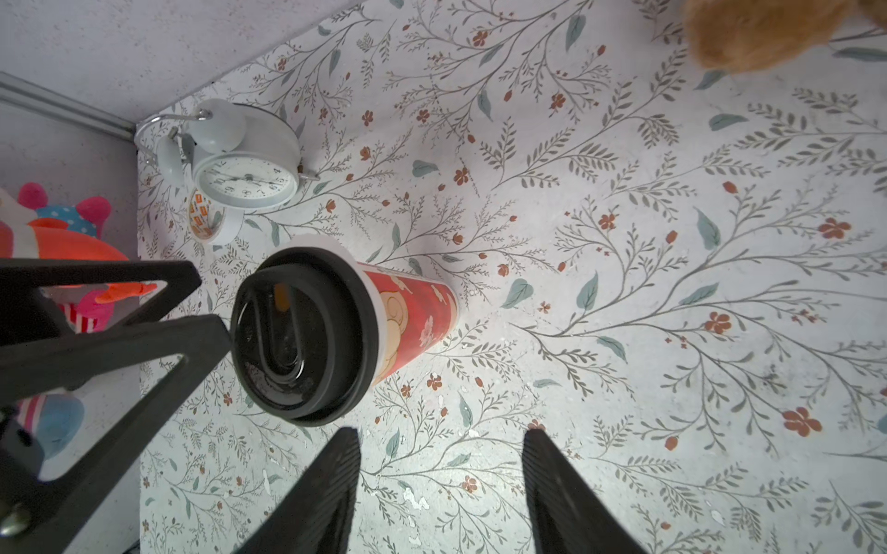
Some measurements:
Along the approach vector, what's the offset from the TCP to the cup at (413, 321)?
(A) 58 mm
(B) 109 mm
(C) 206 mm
B
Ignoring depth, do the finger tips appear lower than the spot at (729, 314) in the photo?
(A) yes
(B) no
A
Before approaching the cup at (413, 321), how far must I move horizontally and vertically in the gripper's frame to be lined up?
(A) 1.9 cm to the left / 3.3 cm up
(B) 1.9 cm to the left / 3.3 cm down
B
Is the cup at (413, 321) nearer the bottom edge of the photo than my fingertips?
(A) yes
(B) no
B
